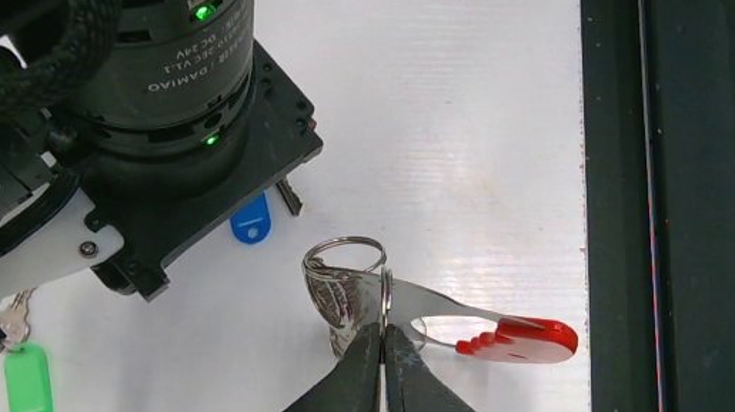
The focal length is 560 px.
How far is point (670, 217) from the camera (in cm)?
28.0
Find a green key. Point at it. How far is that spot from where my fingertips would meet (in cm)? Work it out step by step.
Where the fingertips would meet: pixel (382, 338), depth ~ 14.9 cm
Green key: pixel (29, 385), depth ~ 29.3 cm
Ahead = object depth - fingertip depth = 29.3 - 14.9 = 14.4 cm
Right of the fingertips ~ -18.8 cm
Down from the fingertips ~ 4.2 cm
Total distance = sqrt(ahead**2 + right**2 + down**2) = sqrt(14.4**2 + (-18.8)**2 + 4.2**2) = 24.1 cm
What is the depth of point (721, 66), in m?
0.291
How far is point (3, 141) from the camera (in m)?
0.110
